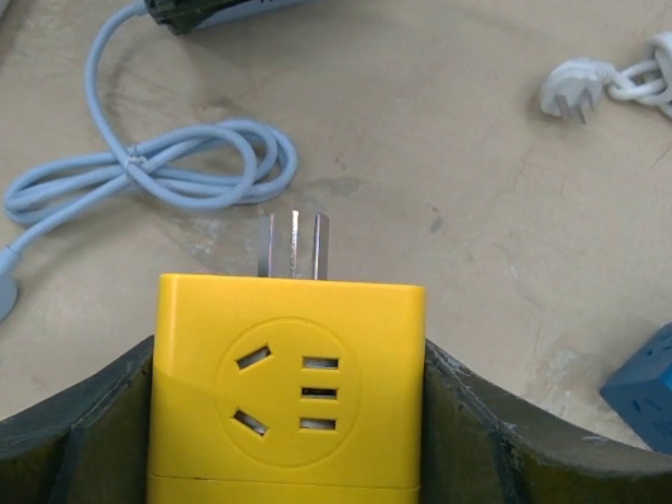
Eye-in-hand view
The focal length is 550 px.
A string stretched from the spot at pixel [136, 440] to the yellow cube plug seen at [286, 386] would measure 3.2 centimetres.
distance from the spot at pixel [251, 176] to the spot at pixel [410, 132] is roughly 12.3 centimetres
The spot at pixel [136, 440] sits 10.8 centimetres from the camera.
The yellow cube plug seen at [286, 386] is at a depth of 11.5 centimetres.
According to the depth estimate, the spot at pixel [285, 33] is 38.4 centimetres from the camera.
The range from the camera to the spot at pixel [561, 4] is 40.7 centimetres.
